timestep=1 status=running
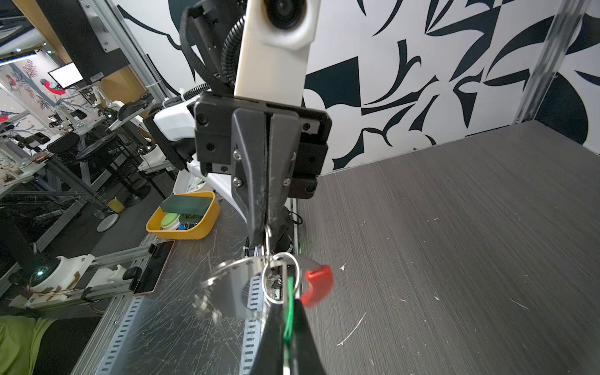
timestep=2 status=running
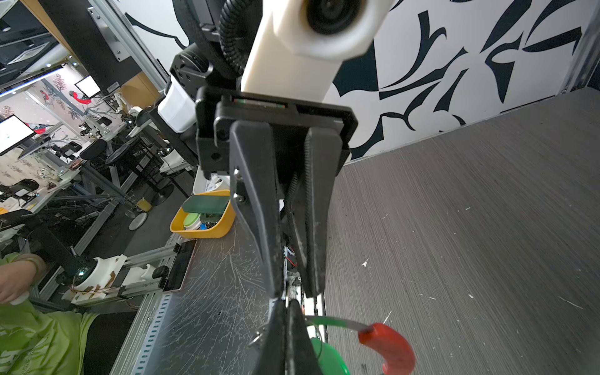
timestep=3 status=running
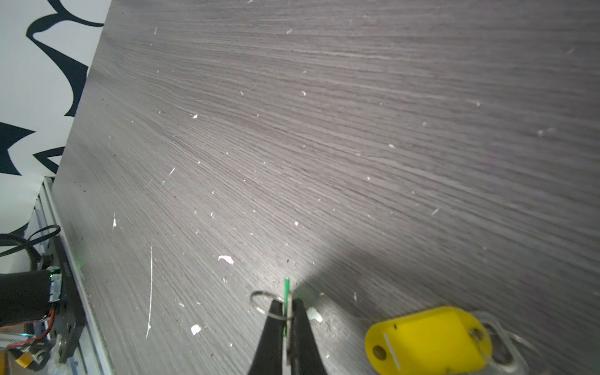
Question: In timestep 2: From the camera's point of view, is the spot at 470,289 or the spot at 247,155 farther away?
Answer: The spot at 470,289 is further away.

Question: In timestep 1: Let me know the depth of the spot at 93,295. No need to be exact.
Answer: The depth is 64 cm.

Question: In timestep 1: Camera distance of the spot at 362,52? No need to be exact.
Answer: 55 cm, roughly.

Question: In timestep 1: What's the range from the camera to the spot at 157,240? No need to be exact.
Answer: Approximately 73 cm.

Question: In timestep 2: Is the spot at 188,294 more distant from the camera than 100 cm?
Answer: No

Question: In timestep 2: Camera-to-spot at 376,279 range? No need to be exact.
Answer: 44 cm, roughly.

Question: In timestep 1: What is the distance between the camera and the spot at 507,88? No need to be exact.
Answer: Maybe 61 cm.

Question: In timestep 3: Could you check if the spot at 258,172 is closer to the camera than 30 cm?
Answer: Yes

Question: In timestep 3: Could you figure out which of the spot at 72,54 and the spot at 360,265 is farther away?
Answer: The spot at 72,54 is further away.

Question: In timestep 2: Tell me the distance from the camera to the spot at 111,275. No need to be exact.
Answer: It's roughly 76 cm from the lens.

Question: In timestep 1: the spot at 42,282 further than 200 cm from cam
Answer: No

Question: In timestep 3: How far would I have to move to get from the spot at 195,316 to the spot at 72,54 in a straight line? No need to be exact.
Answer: Around 60 cm, point to point.

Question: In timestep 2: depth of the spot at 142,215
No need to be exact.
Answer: About 267 cm.

